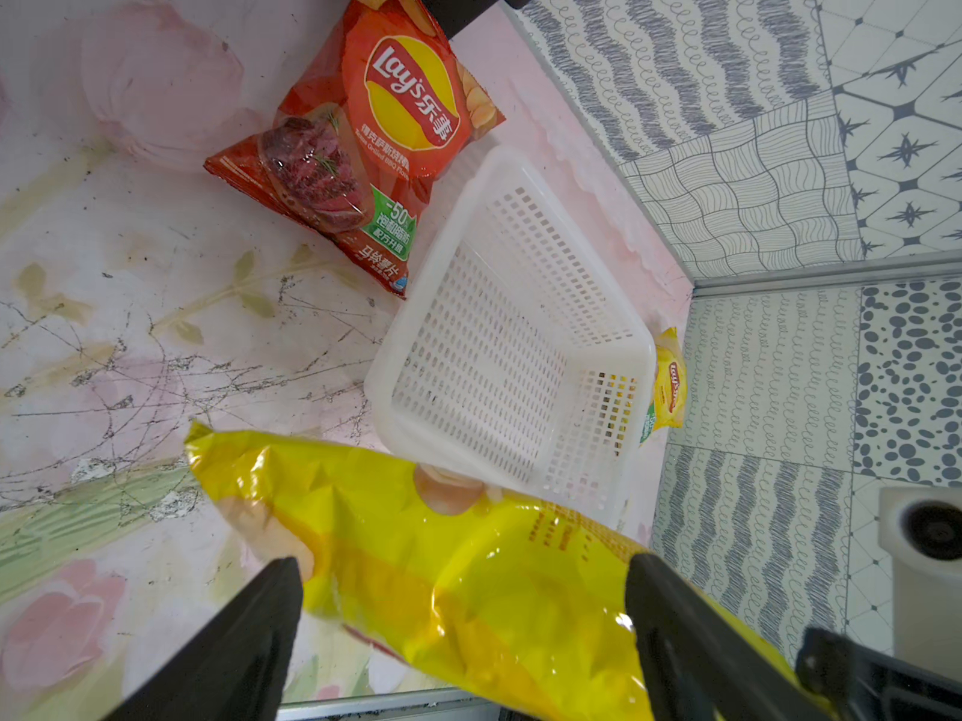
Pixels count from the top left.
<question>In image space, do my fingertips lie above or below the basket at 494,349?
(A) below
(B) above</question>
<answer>(A) below</answer>
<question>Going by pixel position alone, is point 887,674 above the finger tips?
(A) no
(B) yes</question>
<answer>(A) no</answer>
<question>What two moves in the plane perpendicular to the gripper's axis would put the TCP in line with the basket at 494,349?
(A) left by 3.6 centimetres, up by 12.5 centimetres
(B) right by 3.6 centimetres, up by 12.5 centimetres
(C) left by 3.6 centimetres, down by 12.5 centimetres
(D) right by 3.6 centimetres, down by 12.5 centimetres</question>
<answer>(D) right by 3.6 centimetres, down by 12.5 centimetres</answer>
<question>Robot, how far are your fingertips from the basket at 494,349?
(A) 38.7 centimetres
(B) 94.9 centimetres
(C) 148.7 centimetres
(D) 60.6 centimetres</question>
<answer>(A) 38.7 centimetres</answer>
